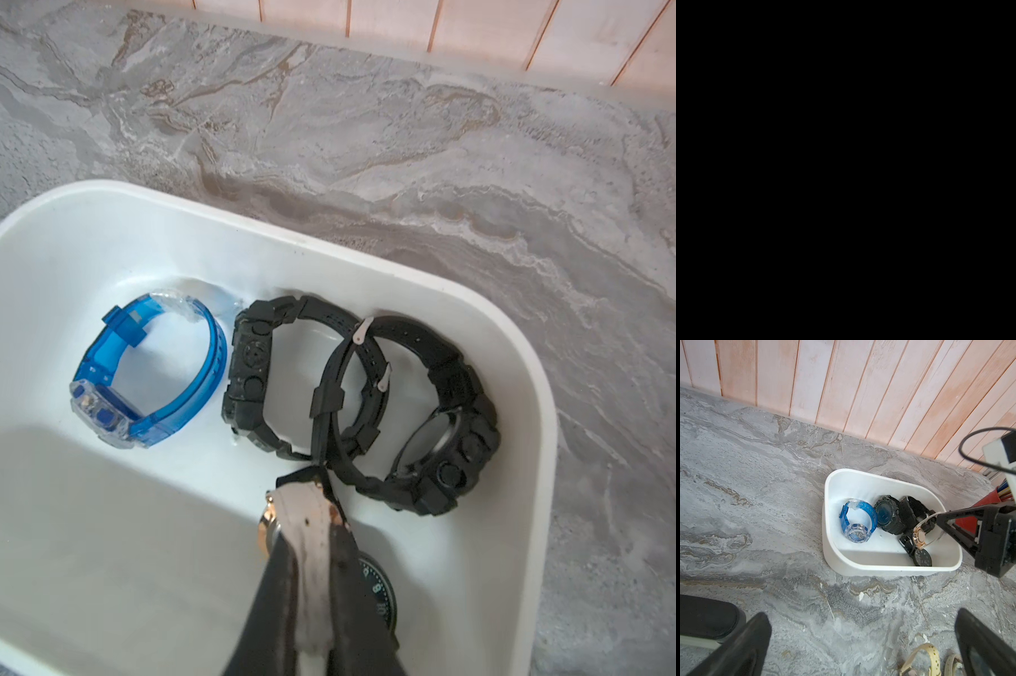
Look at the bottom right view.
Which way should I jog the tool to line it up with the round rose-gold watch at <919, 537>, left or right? With respect to the fingers, the round rose-gold watch at <919, 537> is located on the right.
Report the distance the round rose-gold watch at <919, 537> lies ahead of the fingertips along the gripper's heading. Along the gripper's pointing direction, the round rose-gold watch at <919, 537> lies ahead of the fingertips by 21.5 centimeters.
